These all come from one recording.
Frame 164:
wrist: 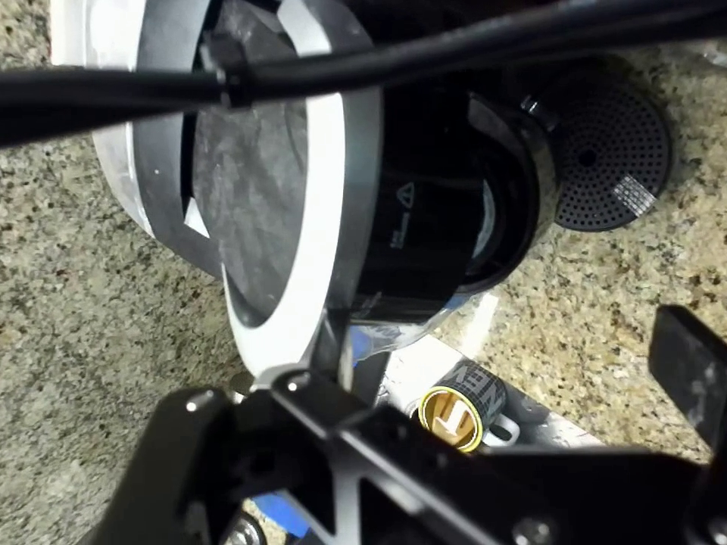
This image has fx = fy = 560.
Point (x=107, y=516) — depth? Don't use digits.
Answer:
eight centimetres
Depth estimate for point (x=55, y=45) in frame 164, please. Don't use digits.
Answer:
forty centimetres
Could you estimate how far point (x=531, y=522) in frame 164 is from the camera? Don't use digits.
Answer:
seven centimetres
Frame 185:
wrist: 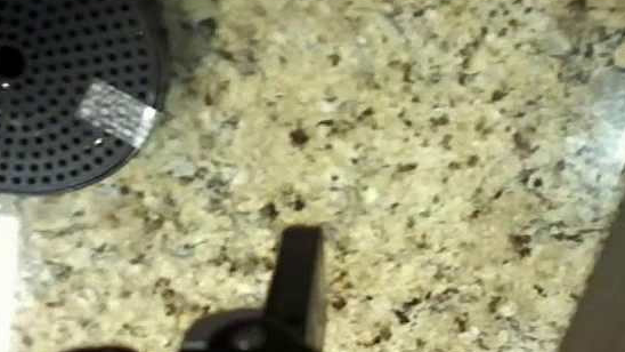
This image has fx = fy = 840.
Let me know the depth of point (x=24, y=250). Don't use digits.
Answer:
forty-three centimetres
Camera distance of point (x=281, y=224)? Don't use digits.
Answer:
forty-two centimetres
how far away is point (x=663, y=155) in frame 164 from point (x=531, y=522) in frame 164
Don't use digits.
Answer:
forty centimetres
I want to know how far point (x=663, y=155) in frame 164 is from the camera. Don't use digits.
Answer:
forty centimetres
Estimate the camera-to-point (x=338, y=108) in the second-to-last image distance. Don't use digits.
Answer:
eighteen centimetres
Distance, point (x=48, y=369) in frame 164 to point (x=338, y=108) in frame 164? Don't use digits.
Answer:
forty-seven centimetres
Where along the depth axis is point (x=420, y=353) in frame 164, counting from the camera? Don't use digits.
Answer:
eighty-one centimetres
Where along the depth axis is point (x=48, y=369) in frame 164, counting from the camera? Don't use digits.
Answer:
fifty-three centimetres
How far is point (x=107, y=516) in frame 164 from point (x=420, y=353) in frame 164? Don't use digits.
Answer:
seventy-five centimetres
